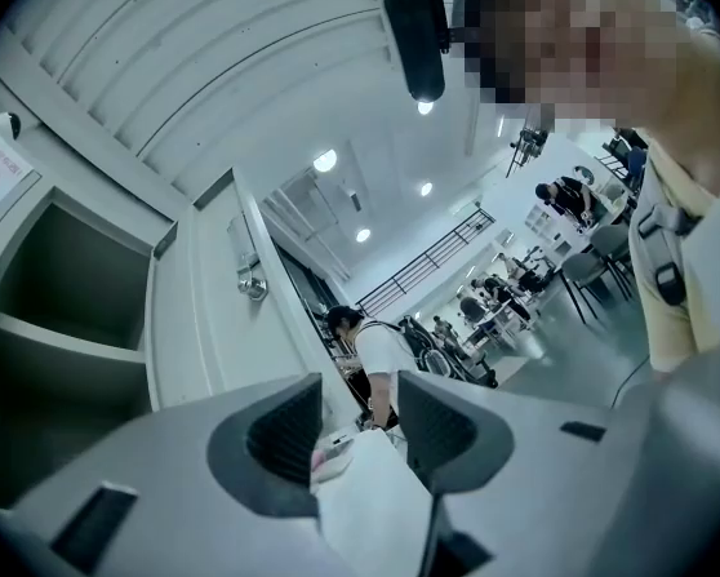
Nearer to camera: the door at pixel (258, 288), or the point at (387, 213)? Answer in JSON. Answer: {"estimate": "door at pixel (258, 288)"}
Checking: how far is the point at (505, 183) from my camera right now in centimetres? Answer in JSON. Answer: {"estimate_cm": 447}
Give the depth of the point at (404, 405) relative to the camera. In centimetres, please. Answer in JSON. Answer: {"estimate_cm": 9}
